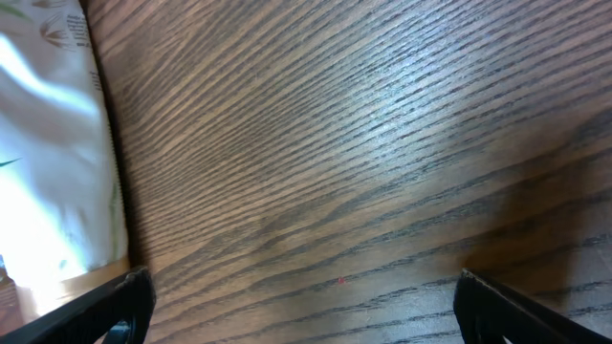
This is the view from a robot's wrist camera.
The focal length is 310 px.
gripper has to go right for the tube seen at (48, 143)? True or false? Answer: false
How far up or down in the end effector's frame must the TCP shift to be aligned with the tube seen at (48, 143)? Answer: 2.1 cm up.
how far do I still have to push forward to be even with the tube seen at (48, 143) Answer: 6.8 cm forward.
